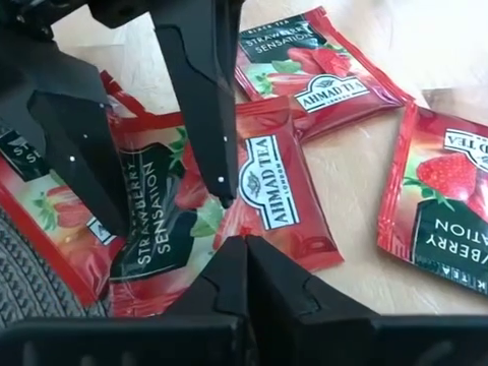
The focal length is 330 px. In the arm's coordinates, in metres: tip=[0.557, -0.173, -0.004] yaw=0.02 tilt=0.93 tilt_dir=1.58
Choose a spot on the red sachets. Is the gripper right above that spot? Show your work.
Red sachets: at (215, 204)
Going straight down, the gripper lands at: (240, 243)
Offset right in the image: about -0.009 m
Offset up in the image: about 0.009 m
Image right, in the arm's axes = (cos(yaw), sin(yaw)) = (cos(0.02), sin(0.02)) = (1.000, 0.020)
Image up, in the arm's axes = (-sin(yaw), cos(yaw)) = (-0.020, 1.000)
Move = offset right * image right + offset up * image up = -0.009 * (1.000, 0.020) + 0.009 * (-0.020, 1.000) = (-0.009, 0.009) m
Goal = tip + move = (0.557, -0.173) + (-0.009, 0.009) = (0.548, -0.164) m
Length of the move = sqrt((-0.009)^2 + 0.009^2) = 0.013 m
Lined up (within 0.02 m)? 0.013 < 0.02, so yes
